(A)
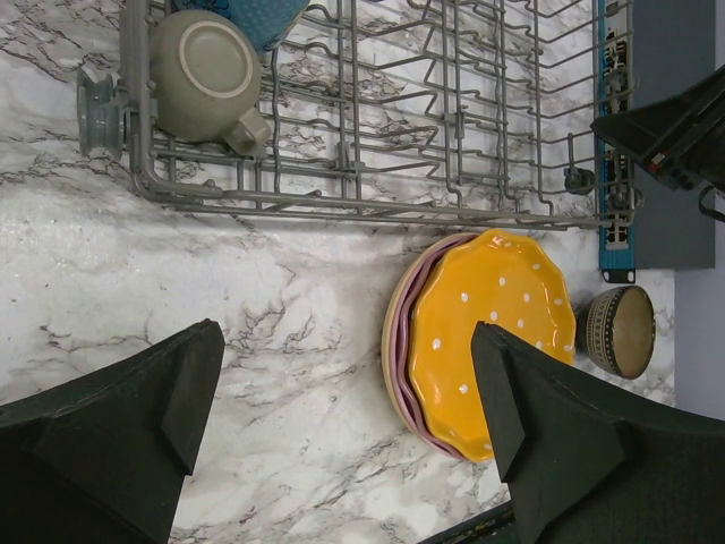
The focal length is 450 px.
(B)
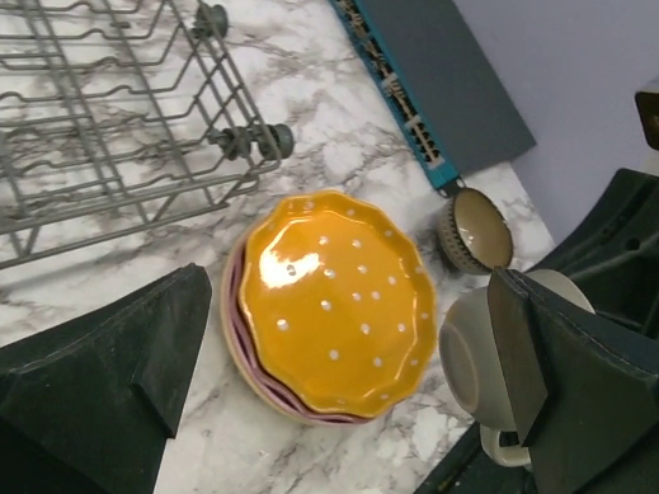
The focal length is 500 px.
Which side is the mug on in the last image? Right
